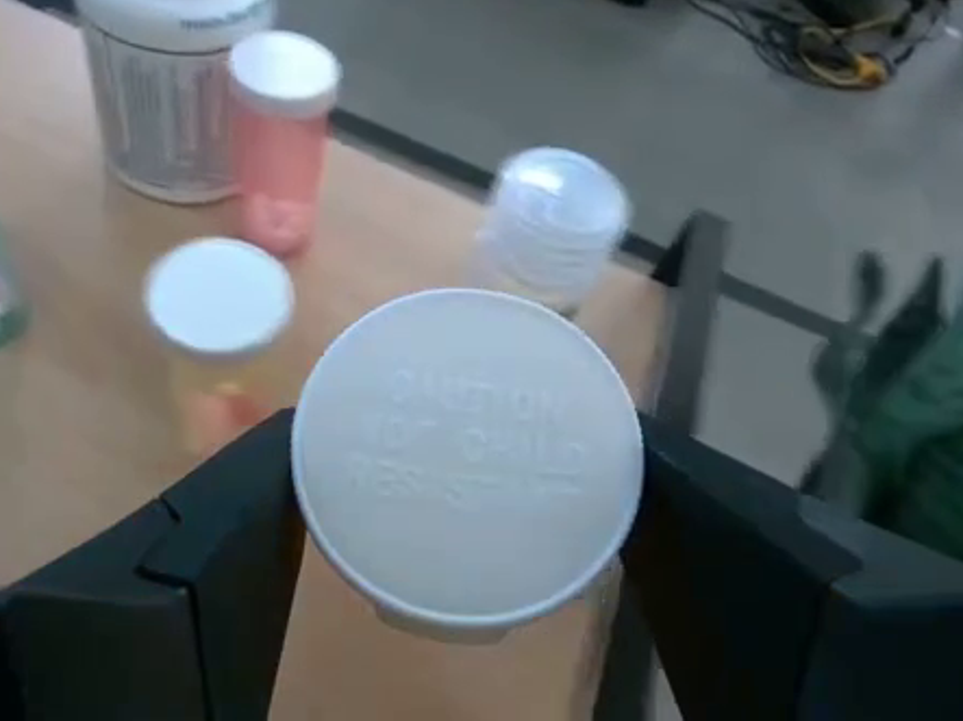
> where is the small pinkish medicine bottle at (283, 68) relative to the label at (161, 87) in camera left/right, up/down, forward/back terms?
(A) right 1.3 inches, up 0.1 inches, back 0.3 inches
(B) left 1.3 inches, up 0.1 inches, back 0.3 inches
(A)
> With an aperture of 0.4 inches, is the gripper wide enough for the small pinkish medicine bottle?
(A) No
(B) Yes
(A)
